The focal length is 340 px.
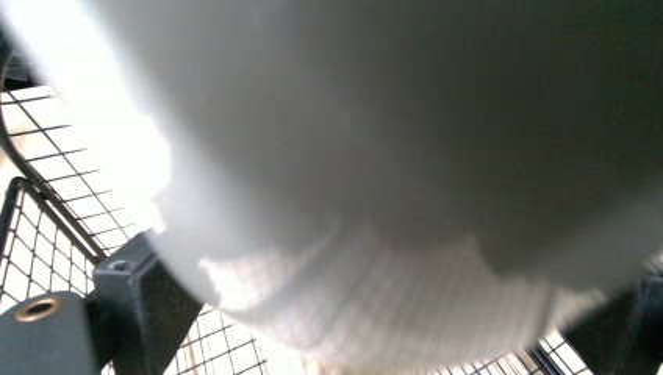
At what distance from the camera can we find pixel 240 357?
185 millimetres

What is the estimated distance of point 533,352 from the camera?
186mm

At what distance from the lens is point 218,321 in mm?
199

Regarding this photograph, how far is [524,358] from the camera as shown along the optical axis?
187 mm
